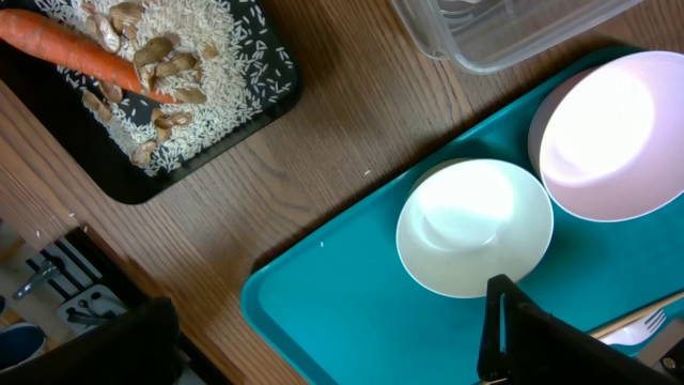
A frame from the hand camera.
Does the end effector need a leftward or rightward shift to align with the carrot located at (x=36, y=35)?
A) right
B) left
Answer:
B
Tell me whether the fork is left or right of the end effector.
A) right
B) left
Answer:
A
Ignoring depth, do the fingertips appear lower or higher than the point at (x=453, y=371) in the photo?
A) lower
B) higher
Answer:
B
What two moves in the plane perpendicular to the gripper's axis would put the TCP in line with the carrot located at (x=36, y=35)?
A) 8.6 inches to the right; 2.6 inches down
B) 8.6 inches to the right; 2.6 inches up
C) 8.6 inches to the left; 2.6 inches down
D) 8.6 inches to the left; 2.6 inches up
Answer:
D
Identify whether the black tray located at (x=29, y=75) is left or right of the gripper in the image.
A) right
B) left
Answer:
B
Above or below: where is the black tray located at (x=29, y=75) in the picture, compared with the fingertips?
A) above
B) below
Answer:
A
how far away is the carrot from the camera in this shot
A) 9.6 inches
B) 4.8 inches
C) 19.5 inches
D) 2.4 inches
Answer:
A
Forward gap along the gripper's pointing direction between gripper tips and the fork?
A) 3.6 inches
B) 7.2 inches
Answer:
B
